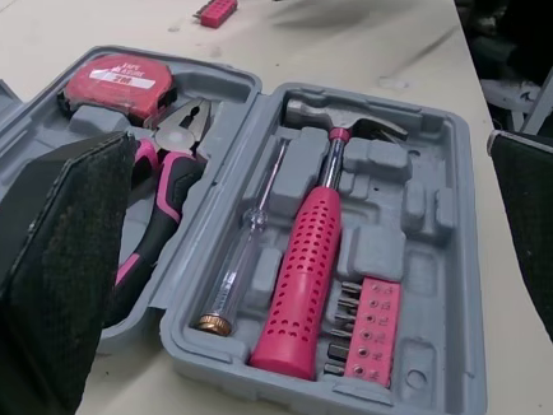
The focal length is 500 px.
- Report the depth difference of pixel (400, 304) with respect to pixel (57, 299).
(A) 17.5 inches (B) 3.4 inches (C) 10.2 inches (D) 5.9 inches
- D
- What distance separates the open tool case at (428, 200) from the camera?
(A) 9.9 inches (B) 17.9 inches (C) 5.5 inches
- A
- Which lies at a shorter distance from the camera: the grey tool case at (431, 265) or pixel (125, 363)?
(A) pixel (125, 363) (B) the grey tool case at (431, 265)
- A
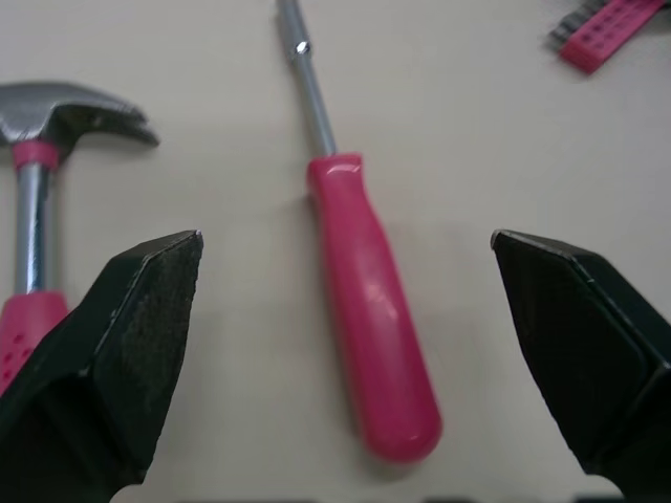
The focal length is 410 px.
- What distance separates the screwdriver at (373, 325) from the camera?
(A) 2.2 inches (B) 4.6 inches (C) 9.7 inches
- B
- Which lies at a shorter distance from the camera: the hammer at (74, 110) or pixel (96, 292)?
(A) pixel (96, 292) (B) the hammer at (74, 110)
- A
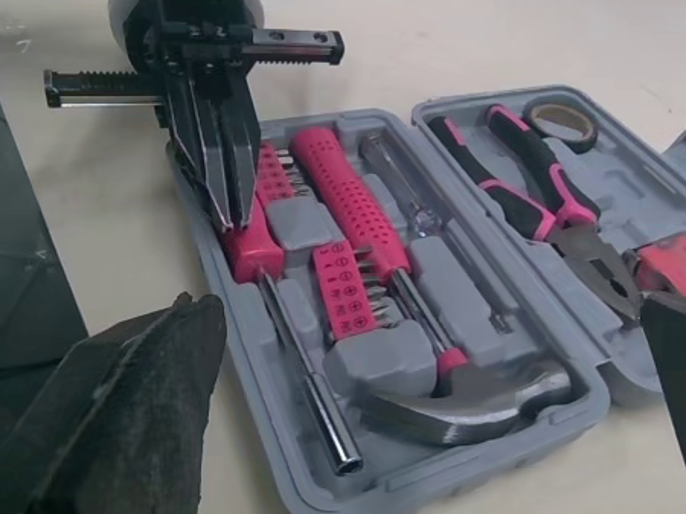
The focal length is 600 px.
- What distance separates the hammer at (355, 212) from the camera?
(A) 20.8 inches (B) 10.3 inches
- B
